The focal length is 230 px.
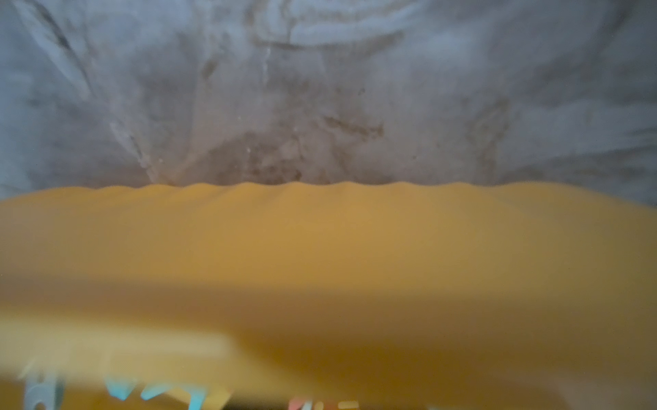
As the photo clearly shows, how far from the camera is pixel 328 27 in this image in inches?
2.49

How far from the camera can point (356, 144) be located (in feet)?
0.242

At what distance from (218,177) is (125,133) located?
0.115 feet

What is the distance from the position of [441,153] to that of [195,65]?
0.262 ft

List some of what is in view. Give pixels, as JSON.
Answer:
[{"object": "storage box", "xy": [320, 241]}]

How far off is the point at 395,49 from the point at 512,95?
1.37 inches

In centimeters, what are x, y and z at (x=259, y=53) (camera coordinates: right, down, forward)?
(-1.9, -4.1, 6.8)

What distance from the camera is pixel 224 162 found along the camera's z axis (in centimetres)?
8.1

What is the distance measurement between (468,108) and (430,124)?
11 mm

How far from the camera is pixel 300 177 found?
3.15 inches

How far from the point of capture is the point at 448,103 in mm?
67

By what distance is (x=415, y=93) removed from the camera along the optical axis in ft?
0.219

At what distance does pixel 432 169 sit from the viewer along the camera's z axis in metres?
0.074

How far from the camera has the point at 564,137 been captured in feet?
0.218

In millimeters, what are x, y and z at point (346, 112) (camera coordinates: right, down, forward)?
(7, -26, 71)
